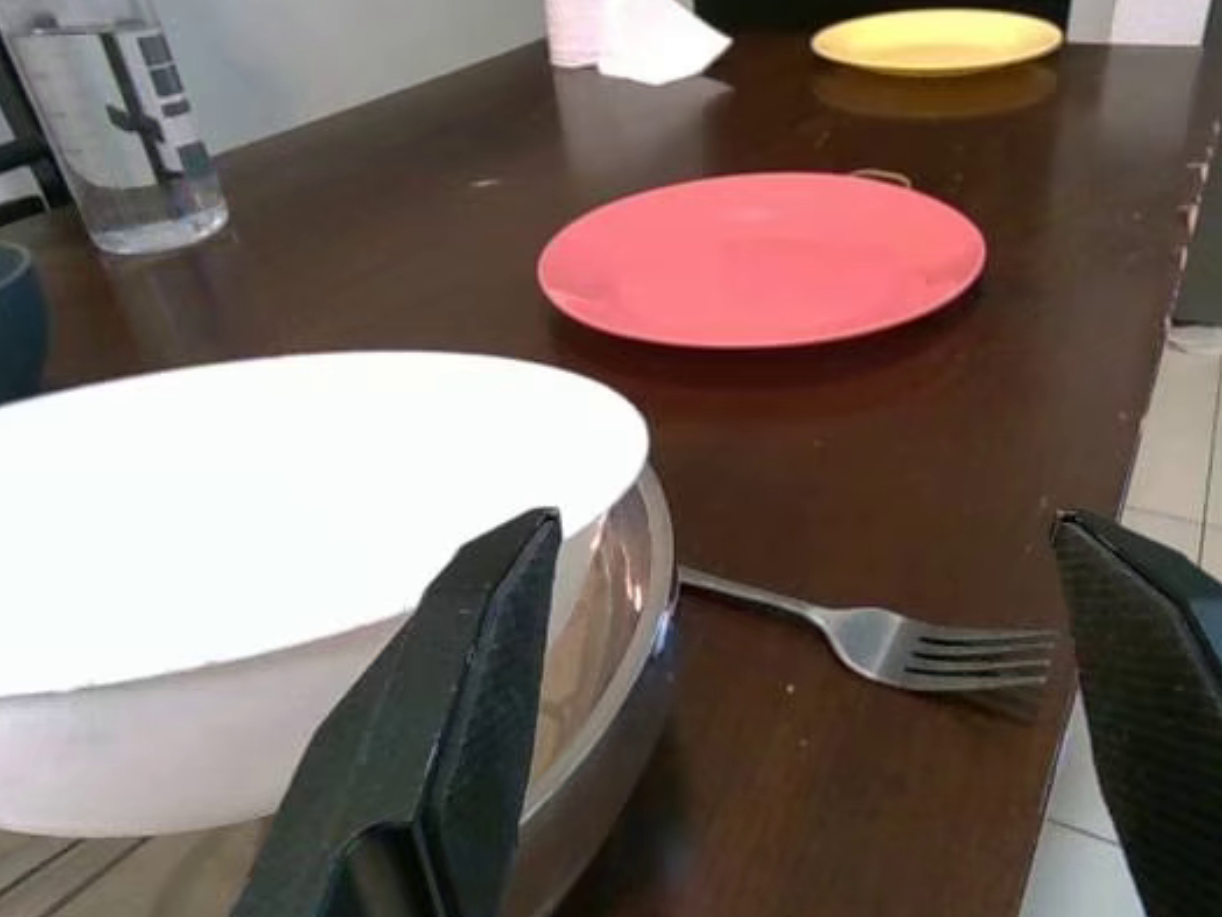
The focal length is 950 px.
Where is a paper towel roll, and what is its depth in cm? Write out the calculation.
Position in the image: (621, 12)
Opposite edges: (543, 1), (727, 35)
Span in pixels = sqrt((727 - 543)**2 + (35 - 1)**2) = 187 px
True span ~ 16.9 cm
Distance from the camera = focal length * true span / span in pixels = 950 * 16.9 / 187 = 85.9 cm
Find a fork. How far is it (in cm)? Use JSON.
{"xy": [889, 633], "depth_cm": 24.2}
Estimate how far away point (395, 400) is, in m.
0.22
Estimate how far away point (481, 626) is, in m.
0.08
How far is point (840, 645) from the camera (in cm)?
23.9
